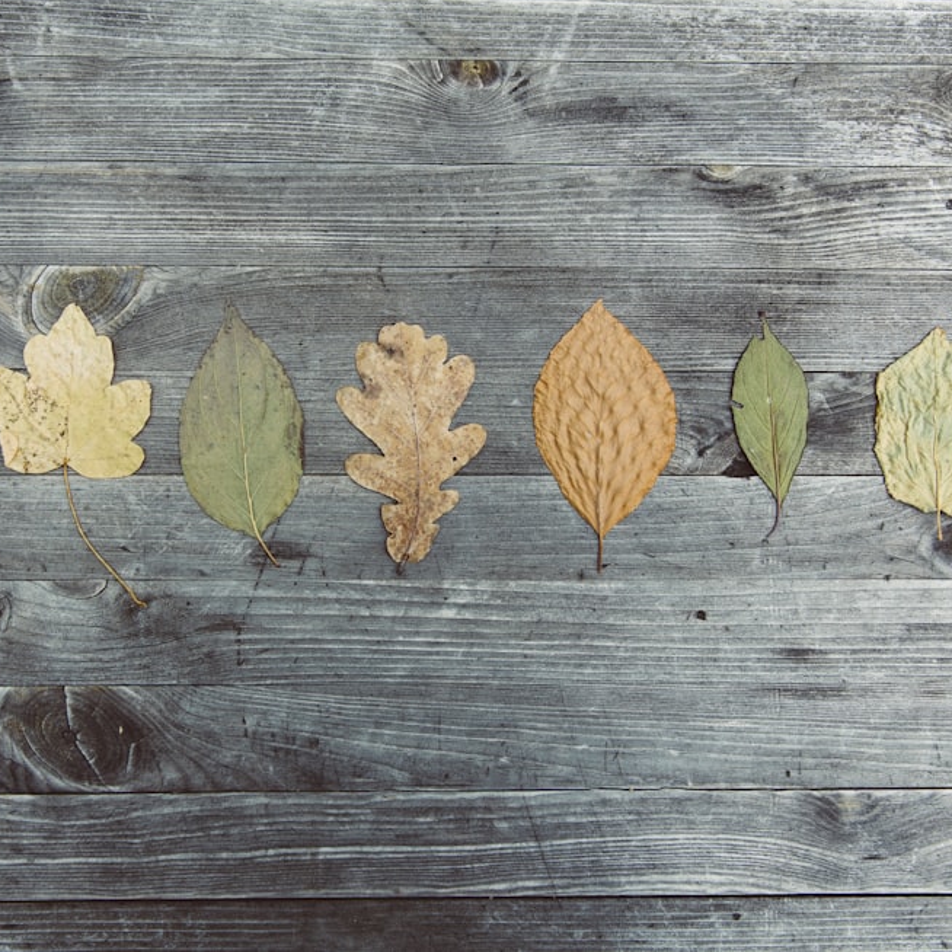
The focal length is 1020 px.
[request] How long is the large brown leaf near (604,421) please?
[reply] 0.120 m
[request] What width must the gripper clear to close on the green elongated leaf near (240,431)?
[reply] 0.056 m
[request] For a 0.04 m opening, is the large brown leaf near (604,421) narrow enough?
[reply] No
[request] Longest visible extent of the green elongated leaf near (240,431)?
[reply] 0.116 m
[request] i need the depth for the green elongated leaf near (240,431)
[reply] 0.461 m
